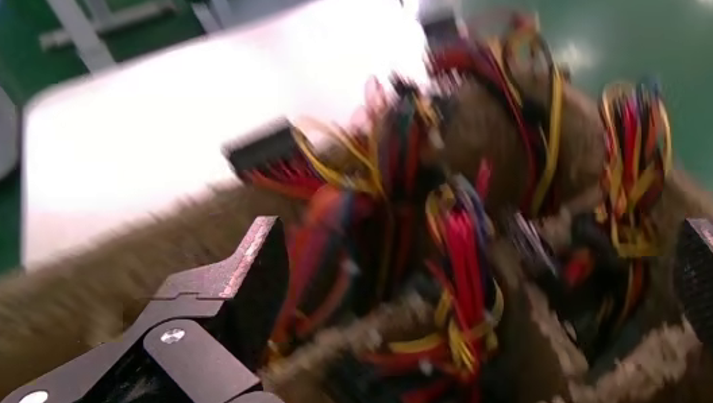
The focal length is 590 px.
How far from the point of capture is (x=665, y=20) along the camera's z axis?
180.2cm

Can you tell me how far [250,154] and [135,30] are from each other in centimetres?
216.5

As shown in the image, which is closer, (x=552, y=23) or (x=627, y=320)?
(x=627, y=320)

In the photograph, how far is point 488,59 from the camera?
1.114 ft

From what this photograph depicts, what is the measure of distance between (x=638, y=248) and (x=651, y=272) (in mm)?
26

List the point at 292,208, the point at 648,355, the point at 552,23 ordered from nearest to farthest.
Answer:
the point at 648,355 → the point at 292,208 → the point at 552,23

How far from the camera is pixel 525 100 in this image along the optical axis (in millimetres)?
342

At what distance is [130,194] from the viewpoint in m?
0.751

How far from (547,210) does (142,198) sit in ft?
1.773

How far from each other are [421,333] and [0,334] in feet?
0.680

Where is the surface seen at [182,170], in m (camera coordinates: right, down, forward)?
(-0.211, -0.039, 0.765)

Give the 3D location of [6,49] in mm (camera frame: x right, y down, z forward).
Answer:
(-1291, -570, 2381)

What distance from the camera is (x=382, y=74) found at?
0.831 metres

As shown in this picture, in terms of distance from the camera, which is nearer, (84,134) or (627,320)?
(627,320)

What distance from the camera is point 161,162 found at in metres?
0.784

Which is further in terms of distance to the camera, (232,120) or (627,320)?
(232,120)

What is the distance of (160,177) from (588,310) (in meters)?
0.603

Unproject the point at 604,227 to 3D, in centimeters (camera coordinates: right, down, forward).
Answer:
(12.0, 1.3, 27.2)

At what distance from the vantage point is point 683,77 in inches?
63.27

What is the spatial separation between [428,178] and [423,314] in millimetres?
73

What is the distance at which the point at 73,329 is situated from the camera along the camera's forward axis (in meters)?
0.326

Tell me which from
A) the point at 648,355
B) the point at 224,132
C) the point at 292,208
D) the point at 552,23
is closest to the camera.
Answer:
the point at 648,355

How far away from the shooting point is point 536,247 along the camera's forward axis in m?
0.281
